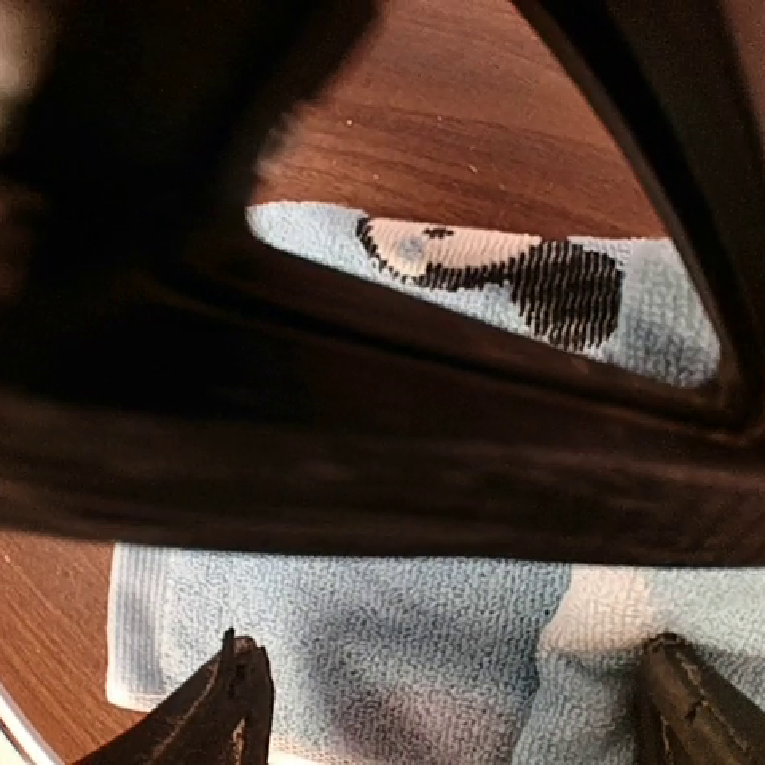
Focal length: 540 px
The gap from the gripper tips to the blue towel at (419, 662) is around 14 millimetres.
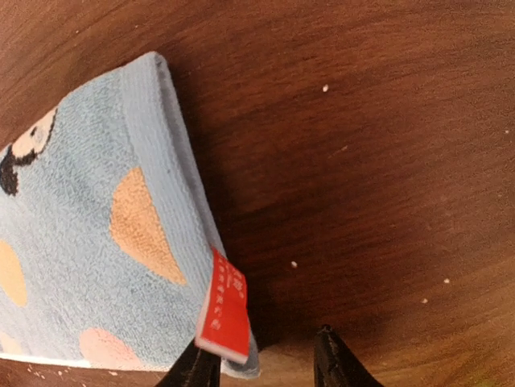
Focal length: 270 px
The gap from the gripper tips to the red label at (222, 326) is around 31 millimetres.
